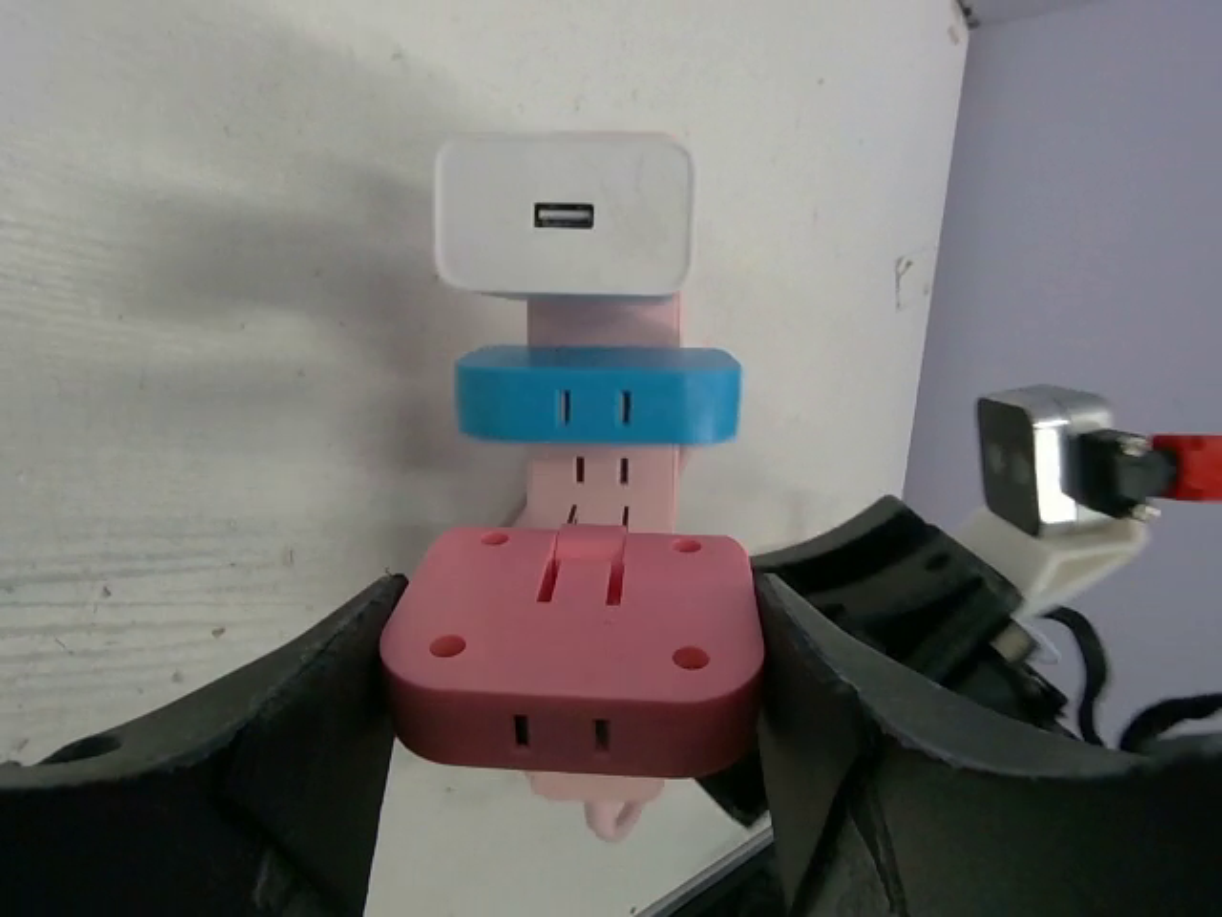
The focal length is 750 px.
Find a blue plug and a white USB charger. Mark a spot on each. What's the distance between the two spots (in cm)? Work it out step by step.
Blue plug: pixel (596, 392), depth ~ 15.2 cm
White USB charger: pixel (564, 216), depth ~ 14.9 cm
Difference in the image plane ~ 3.6 cm
Depth difference = 15.2 - 14.9 = 0.3 cm
Straight-line distance = sqrt(difference in the image plane**2 + depth difference**2) = sqrt(3.6**2 + 0.3**2) = 3.6 cm
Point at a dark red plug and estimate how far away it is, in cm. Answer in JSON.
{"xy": [569, 640], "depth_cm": 12.1}
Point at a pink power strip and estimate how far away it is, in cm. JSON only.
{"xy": [606, 470], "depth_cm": 17.6}
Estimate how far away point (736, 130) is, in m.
0.400
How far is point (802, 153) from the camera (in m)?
0.464
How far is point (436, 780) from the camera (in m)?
0.289
